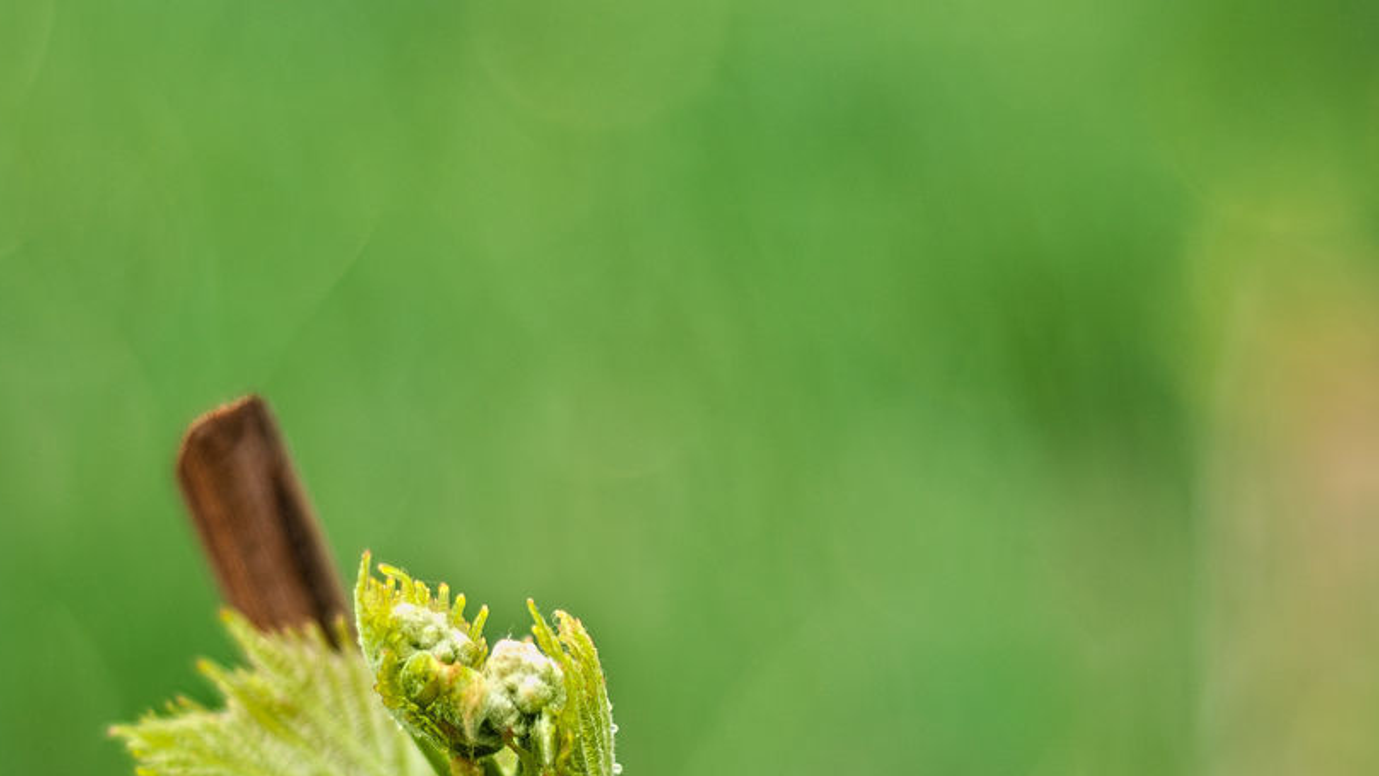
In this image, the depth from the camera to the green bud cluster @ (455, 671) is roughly 0.168m.
